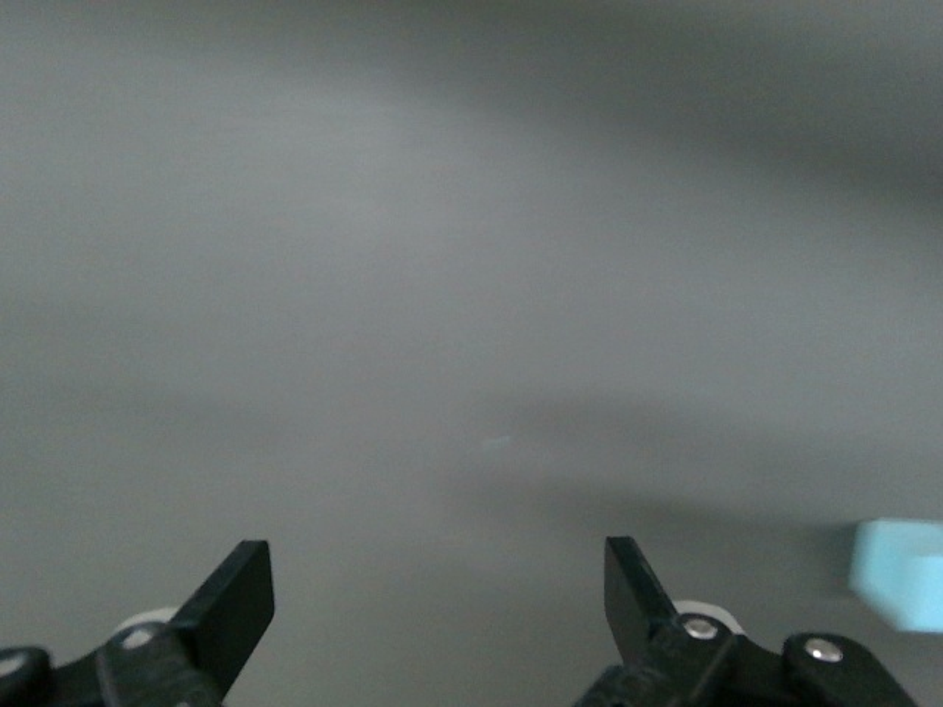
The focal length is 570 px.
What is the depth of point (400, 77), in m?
0.43
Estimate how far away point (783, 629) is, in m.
0.47
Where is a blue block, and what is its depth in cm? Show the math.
Location: (899, 553)
Edges: (896, 520), (896, 626)
Size in pixels = 626 - 520 = 106 px
Physical size ≈ 7.9 cm
Distance = focal length * physical size / size in pixels = 570 * 7.9 / 106 = 42.5 cm
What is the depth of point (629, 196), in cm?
43.1
